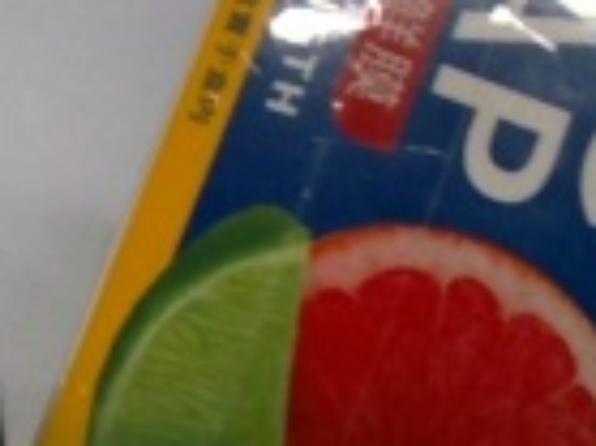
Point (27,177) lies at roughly 5.0 in from the camera.
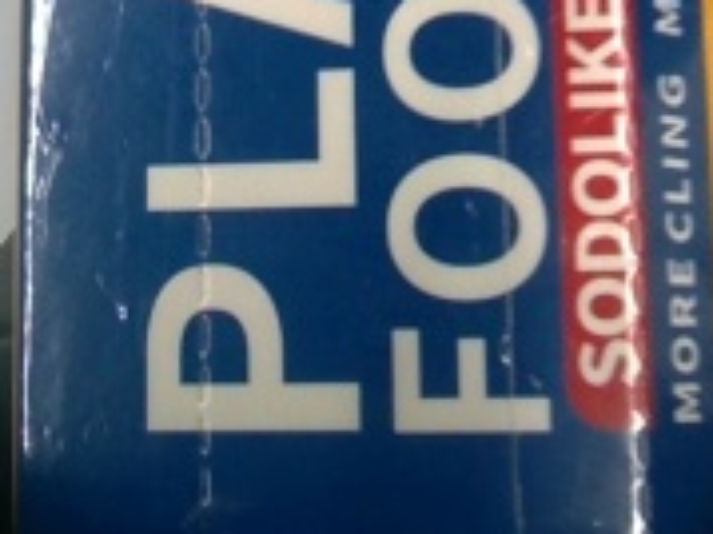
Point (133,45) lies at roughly 3.1 in from the camera.
